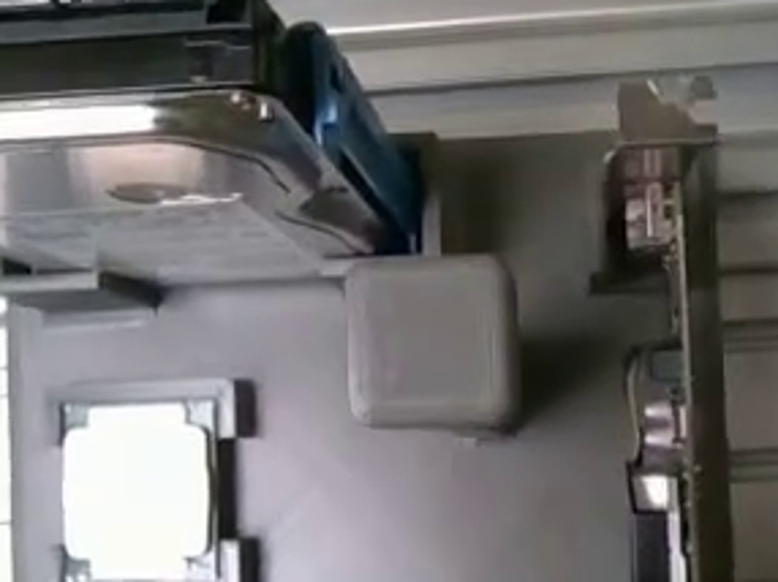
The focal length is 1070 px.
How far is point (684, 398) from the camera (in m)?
0.242
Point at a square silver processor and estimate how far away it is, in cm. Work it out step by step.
Position in the image: (137, 460)
Edges: (64, 497), (216, 491)
Size in pixels = √((216 − 64)² + (497 − 491)²) = 152 px
True size ≈ 4.5 cm
Depth = focal length × true size / size in pixels = 1070 × 4.5 / 152 = 31.7 cm
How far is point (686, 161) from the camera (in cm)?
22.3
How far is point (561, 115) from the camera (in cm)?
33.1
